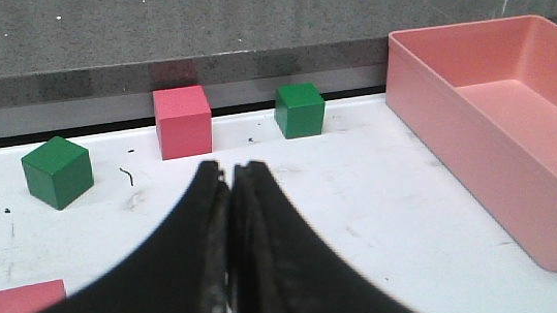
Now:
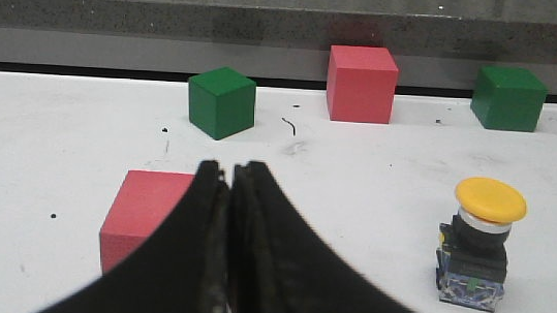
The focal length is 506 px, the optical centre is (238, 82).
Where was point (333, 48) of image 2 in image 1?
[154, 94]
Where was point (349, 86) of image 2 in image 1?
[173, 131]
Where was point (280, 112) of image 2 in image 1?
[117, 161]
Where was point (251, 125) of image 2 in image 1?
[91, 184]
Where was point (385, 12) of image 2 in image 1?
[194, 54]
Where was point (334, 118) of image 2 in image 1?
[165, 157]
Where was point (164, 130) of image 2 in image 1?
[7, 211]
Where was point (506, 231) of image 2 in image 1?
hidden
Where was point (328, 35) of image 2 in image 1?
[148, 81]
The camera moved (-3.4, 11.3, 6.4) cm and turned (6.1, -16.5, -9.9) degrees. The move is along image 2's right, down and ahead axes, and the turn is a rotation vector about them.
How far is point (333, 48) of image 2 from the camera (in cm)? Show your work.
Match in image 1: (154, 94)
Lens distortion: small
With the camera's turn undone = (154, 94) rotated by (-6.1, 16.5, 9.9) degrees = (295, 146)
Shift in y = 146 - 48 = 98 px
Pixels from centre = 146 - 82 = 64 px
Depth = (focal length * move down - pixels from centre * move ahead) / shift = (506 * 11.3 - 64 * 6.4) / 98 = (5717.8 - 409.6) / 98 = 5308.2 / 98 = 54.2 cm
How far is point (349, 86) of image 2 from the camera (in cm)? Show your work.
Match in image 1: (173, 131)
Lens distortion: small
With the camera's turn undone = (173, 131) rotated by (-6.1, 16.5, 9.9) degrees = (307, 187)
Shift in y = 187 - 86 = 101 px
Pixels from centre = 187 - 82 = 105 px
Depth = (focal length * move down - pixels from centre * move ahead) / shift = (506 * 11.3 - 105 * 6.4) / 101 = (5717.8 - 672) / 101 = 5045.8 / 101 = 50.0 cm
